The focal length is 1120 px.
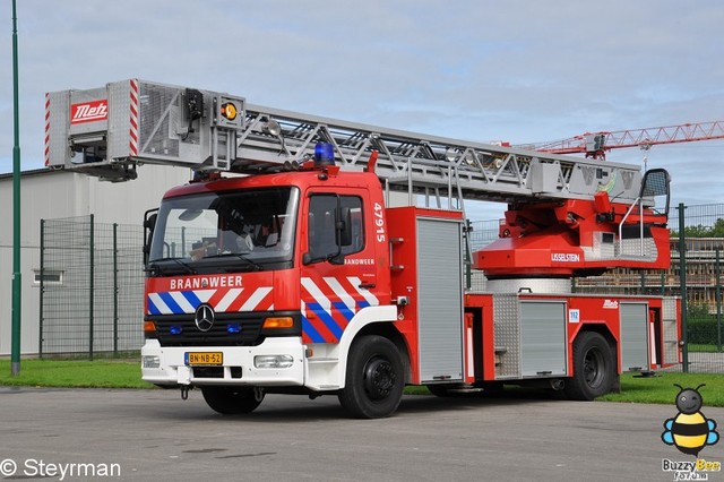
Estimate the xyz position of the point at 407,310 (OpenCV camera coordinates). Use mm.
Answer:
(533, 810, 13039)

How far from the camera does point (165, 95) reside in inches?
475

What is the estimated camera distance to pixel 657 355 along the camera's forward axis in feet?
55.1

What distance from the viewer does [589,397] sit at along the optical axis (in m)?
15.5

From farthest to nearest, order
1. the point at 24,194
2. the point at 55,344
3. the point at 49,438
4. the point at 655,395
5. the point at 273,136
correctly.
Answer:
the point at 24,194 → the point at 55,344 → the point at 655,395 → the point at 273,136 → the point at 49,438

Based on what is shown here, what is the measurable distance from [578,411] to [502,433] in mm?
3084

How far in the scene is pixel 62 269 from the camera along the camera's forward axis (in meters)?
29.0

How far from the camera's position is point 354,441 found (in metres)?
10.2

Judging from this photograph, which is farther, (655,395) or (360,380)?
(655,395)

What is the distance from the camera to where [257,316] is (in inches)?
467

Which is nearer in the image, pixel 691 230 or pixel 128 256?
pixel 691 230

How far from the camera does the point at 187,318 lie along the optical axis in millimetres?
12352

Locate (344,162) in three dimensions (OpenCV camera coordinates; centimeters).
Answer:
(-21, -96, 1370)

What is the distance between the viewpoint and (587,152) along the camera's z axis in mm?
19781

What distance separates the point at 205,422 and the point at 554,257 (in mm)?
6063

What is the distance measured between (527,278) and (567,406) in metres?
2.33

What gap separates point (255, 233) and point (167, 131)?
56.8 inches

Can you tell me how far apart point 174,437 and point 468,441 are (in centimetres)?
285

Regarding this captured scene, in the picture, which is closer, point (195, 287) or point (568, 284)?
point (195, 287)

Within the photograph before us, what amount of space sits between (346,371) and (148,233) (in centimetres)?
296

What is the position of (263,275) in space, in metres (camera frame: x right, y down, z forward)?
(-1.05, 0.37, 11.88)

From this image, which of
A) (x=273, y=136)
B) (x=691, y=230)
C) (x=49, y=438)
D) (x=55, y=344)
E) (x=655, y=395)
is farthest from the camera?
(x=55, y=344)

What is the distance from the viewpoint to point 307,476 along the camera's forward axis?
320 inches
